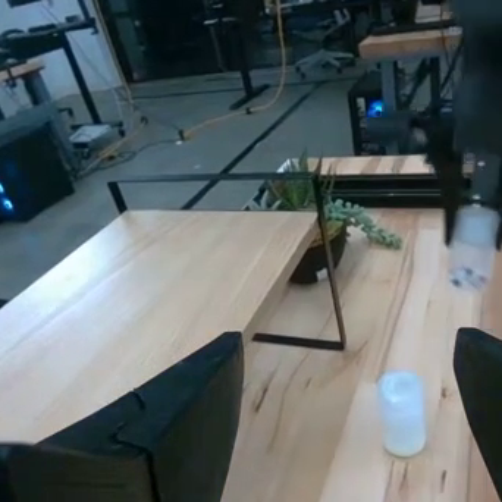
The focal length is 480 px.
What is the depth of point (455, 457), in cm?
35.1
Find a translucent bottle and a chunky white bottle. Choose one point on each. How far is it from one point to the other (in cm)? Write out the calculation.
Translucent bottle: at (477, 219), depth ~ 35.1 cm
Chunky white bottle: at (398, 383), depth ~ 33.7 cm
Offset across the image ~ 13.3 cm
Depth offset = 35.1 - 33.7 = 1.4 cm
Straight-line distance = sqrt(offset across the image**2 + depth offset**2) = sqrt(13.3**2 + 1.4**2) = 13.4 cm
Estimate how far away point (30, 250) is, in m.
2.827
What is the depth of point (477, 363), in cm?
9.3
